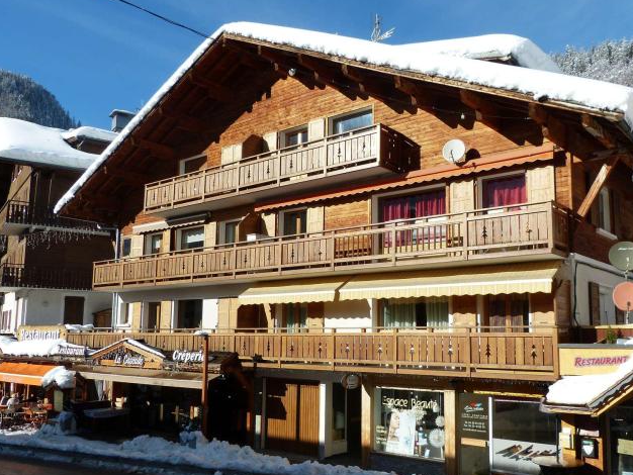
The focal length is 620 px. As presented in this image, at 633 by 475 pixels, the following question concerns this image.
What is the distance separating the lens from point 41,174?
122ft

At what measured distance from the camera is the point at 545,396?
1409 centimetres

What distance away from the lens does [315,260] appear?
19424 mm

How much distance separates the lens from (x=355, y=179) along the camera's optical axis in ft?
65.8

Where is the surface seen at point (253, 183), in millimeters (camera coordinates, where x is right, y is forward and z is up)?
(-2183, 21872, 1873)

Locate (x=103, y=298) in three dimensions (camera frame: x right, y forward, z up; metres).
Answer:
(-12.58, 37.56, -3.64)

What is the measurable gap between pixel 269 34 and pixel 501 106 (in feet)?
28.1

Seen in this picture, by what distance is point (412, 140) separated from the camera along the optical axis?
19322 millimetres

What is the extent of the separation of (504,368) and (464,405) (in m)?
2.30

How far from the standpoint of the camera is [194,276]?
909 inches

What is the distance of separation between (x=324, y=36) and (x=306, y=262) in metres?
7.20

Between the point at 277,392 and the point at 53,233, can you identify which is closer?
the point at 277,392

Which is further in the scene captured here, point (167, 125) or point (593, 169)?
point (167, 125)

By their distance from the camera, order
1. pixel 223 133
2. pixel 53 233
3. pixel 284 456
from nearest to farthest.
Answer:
pixel 284 456 → pixel 223 133 → pixel 53 233

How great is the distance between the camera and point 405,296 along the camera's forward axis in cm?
1703

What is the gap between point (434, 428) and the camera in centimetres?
1689

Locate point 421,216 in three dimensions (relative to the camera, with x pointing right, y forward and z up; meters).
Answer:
(3.18, 18.81, 0.63)

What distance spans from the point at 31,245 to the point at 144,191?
11686 millimetres

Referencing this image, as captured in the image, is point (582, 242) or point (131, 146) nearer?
point (582, 242)

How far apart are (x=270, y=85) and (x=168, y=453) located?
1355 centimetres

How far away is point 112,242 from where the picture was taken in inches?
1427

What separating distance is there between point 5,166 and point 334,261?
32.3 meters

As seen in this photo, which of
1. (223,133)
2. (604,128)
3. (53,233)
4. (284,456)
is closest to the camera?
(604,128)
